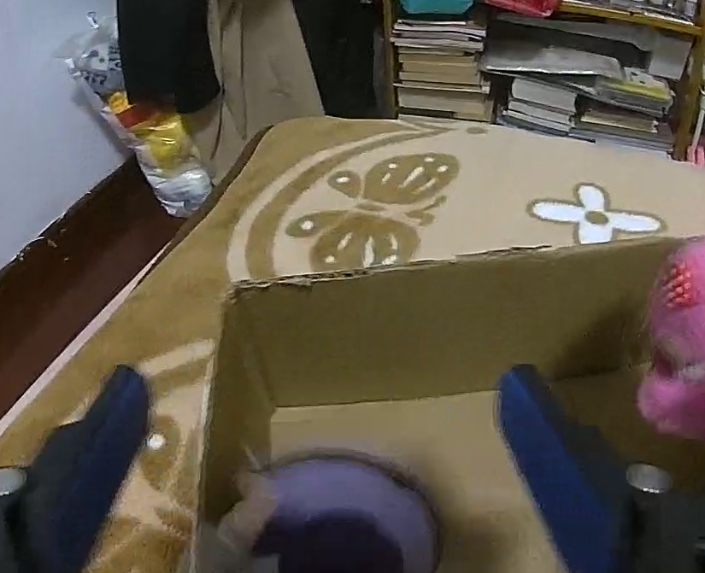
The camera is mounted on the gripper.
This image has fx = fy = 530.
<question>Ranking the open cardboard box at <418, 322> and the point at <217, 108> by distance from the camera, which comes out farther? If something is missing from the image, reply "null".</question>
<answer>point at <217, 108></answer>
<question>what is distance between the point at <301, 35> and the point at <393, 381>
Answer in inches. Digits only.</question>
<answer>35.6</answer>
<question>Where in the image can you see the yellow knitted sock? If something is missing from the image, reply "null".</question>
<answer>null</answer>
